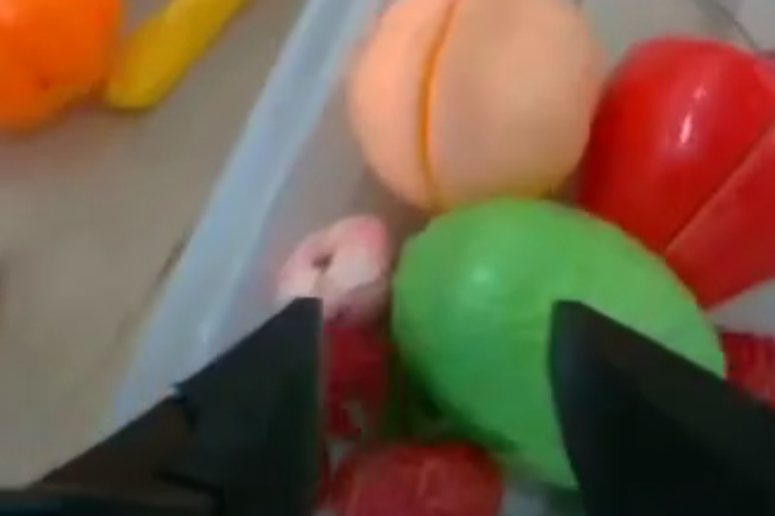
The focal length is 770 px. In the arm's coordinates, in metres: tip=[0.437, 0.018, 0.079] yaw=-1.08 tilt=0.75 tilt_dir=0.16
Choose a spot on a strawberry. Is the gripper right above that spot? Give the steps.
Strawberry: pixel (417, 495)
Spot straight below the gripper: (362, 369)
Gap right in the image ≈ 0.007 m
Gap up in the image ≈ -0.022 m
Image right, in the arm's axes = (cos(yaw), sin(yaw)) = (cos(-1.08), sin(-1.08)) = (0.471, -0.882)
Image up, in the arm's axes = (-sin(yaw), cos(yaw)) = (0.882, 0.471)
Move = gap right × image right + gap up × image up = 0.007 × (0.471, -0.882) + (-0.022) × (0.882, 0.471) = (-0.016, -0.017) m
New position = tip + move = (0.437, 0.018) + (-0.016, -0.017) = (0.421, 0.001) m
Length of the move = √((-0.016)² + (-0.017)²) = 0.023 m
Lined up (within 0.02 m)? 0.023 ≥ 0.02, so no
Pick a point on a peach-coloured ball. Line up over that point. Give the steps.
Peach-coloured ball: pixel (481, 58)
Spot straight below the gripper: (362, 369)
Gap right in the image ≈ 0.016 m
Gap up in the image ≈ 0.055 m
Image right, in the arm's axes = (cos(yaw), sin(yaw)) = (cos(-1.08), sin(-1.08)) = (0.471, -0.882)
Image up, in the arm's axes = (-sin(yaw), cos(yaw)) = (0.882, 0.471)
Move = gap right × image right + gap up × image up = 0.016 × (0.471, -0.882) + 0.055 × (0.882, 0.471) = (0.056, 0.012) m
New position = tip + move = (0.437, 0.018) + (0.056, 0.012) = (0.493, 0.030) m
Length of the move = √(0.056² + 0.012²) = 0.057 m
Already lined up (within 0.02 m)? 0.057 ≥ 0.02, so no
